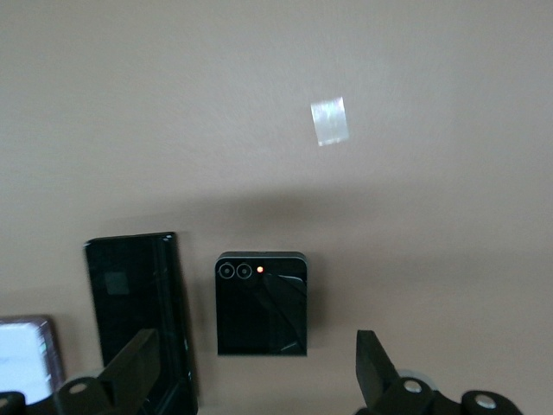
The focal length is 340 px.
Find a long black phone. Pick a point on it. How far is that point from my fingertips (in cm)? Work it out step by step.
Where the fingertips would meet: at (258, 338), depth ≈ 16.4 cm
Long black phone: at (133, 270), depth ≈ 25.9 cm
Forward = object depth − fingertip depth = 25.9 − 16.4 = 9.5 cm
Right of the fingertips ≈ -10.3 cm
Down from the fingertips ≈ -1.6 cm
Straight-line distance = √(forward² + right² + down²) = √(9.5² + (-10.3)² + (-1.6)²) = 14.1 cm
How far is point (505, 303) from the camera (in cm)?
27.3
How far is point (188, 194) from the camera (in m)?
0.261
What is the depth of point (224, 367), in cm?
28.6
